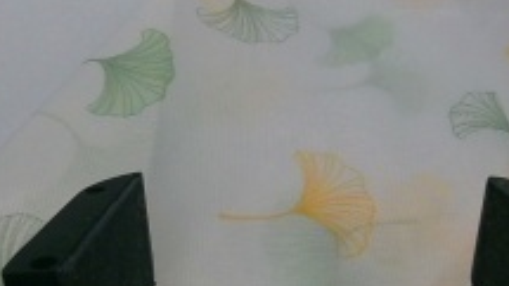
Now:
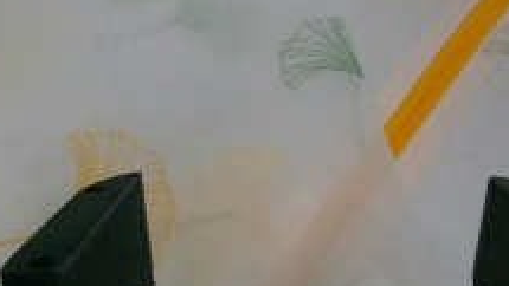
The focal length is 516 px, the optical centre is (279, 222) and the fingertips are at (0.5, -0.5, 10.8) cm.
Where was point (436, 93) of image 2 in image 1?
out of view
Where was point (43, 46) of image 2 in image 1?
[277, 89]
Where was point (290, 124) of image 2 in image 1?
[458, 163]
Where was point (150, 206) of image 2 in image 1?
[355, 208]
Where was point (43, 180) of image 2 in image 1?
[280, 181]
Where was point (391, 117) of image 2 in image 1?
out of view
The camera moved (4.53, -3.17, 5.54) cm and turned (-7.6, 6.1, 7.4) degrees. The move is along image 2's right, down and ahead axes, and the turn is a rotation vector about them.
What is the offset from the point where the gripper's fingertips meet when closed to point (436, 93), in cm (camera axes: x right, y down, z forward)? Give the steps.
In image 1: out of view, so can't triangulate
Depth ≈ 18.0 cm
Right of the camera = (x − centre x) × depth / focal length = (436 − 279) × 18.0 / 516 = 5.5 cm
Down from the camera = (y − centre y) × depth / focal length = (93 − 222) × 18.0 / 516 = -4.5 cm
From the fingertips = (right, down, depth) − fingertips = (5.5, -4.5, 18.0) − (0.5, -0.5, 10.8) = (5.0, -4.0, 7.2) cm
Is that point where the fingertips would close? no
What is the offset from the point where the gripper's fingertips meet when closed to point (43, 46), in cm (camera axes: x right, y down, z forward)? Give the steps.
In image 1: (277, 89)
Lens distortion: small
With the camera's turn undone = (277, 89) rotated by (7.6, -6.1, -7.4) degrees = (198, 17)
Disparity in x = 198 − 43 = 155 px
Pixels from centre = 198 − 279 = -81 px
Depth = (focal length × move right − pixels from centre × move ahead) / disparity = (516 × 4.53 − (-81) × 5.54) / 155 = (2337.48 − (-448.74)) / 155 = 2786.22 / 155 = 18.0 cm
Right of the camera = (x − centre x) × depth / focal length = (43 − 279) × 18.0 / 516 = -8.2 cm
Down from the camera = (y − centre y) × depth / focal length = (46 − 222) × 18.0 / 516 = -6.1 cm
From the fingertips = (right, down, depth) − fingertips = (-8.2, -6.1, 18.0) − (0.5, -0.5, 10.8) = (-8.7, -5.6, 7.2) cm
Is that point where the fingertips would close? no
